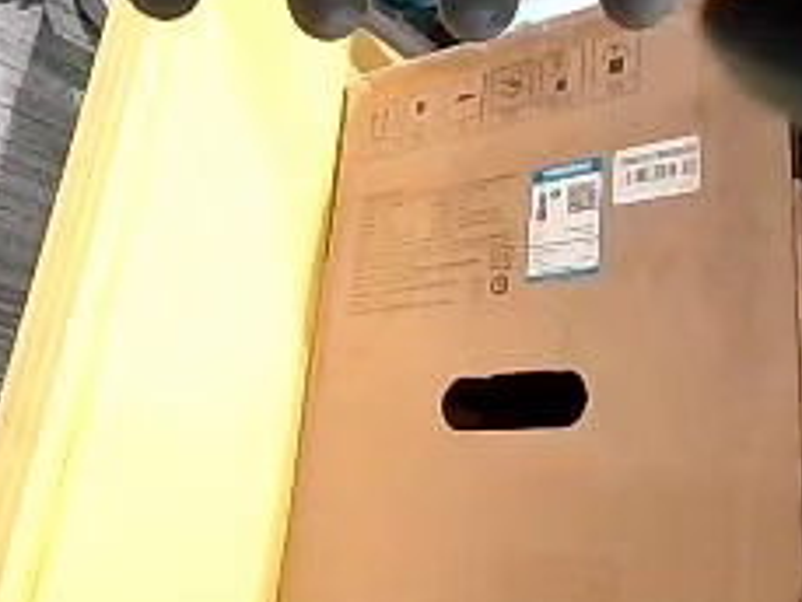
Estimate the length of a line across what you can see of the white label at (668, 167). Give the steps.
Actual size ≈ 4.2 cm
Edges: (613, 178), (699, 162)
Apparent size = sqrt((699 - 613)^2 + (178 - 162)^2) = 87 px
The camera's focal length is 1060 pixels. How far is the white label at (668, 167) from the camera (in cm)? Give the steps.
Depth = focal length * actual size / apparent size = 1060 * 4.2 / 87 = 51.2 cm
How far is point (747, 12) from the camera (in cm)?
6.4
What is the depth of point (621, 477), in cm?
45.8
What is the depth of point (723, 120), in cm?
49.8
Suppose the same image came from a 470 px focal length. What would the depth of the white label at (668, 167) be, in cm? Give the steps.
Depth = focal length * actual size / apparent size = 470 * 4.2 / 87 = 22.7 cm
